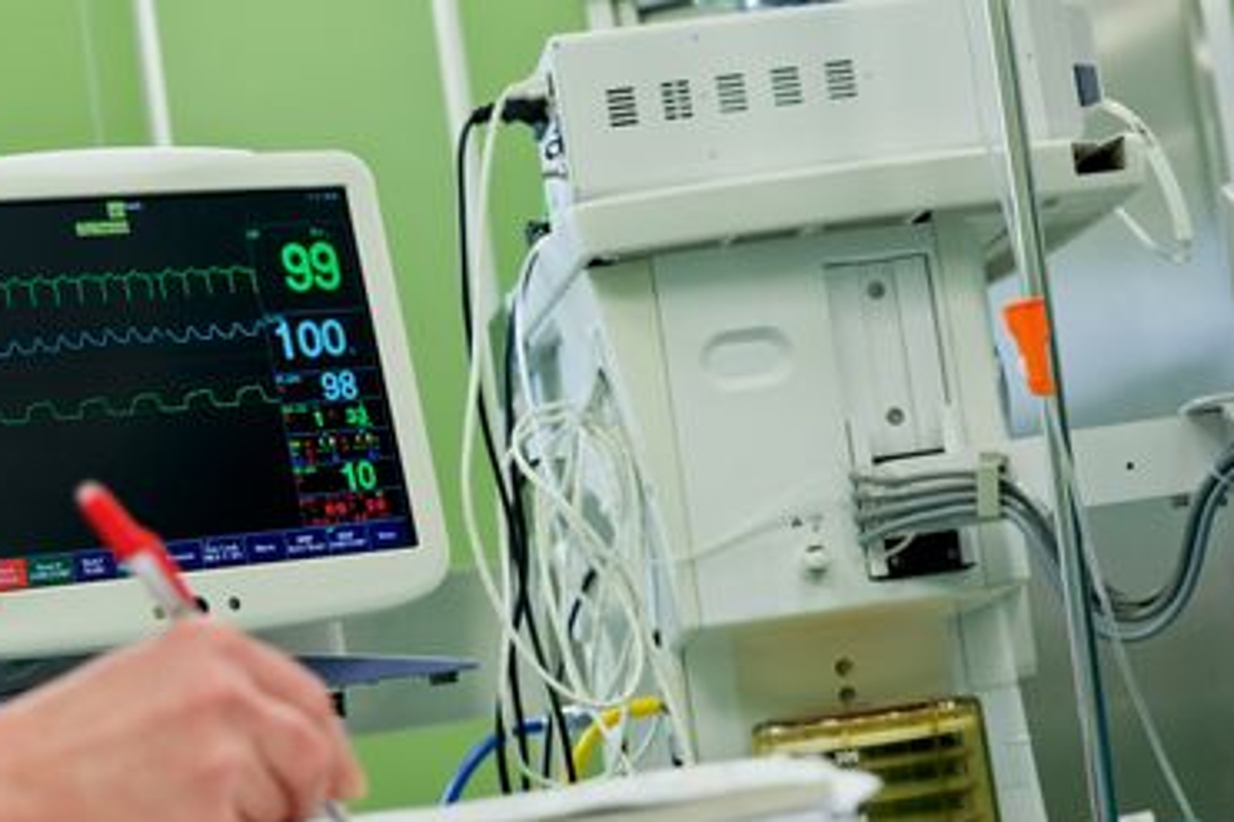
range to the monitor bezel (feet) ... 6.6
Distance (the electrical cable at (503, 480), the white medical device at (131, 397)) (feet) ... 0.8
the white medical device at (131, 397) depth value (feet) ... 6.7
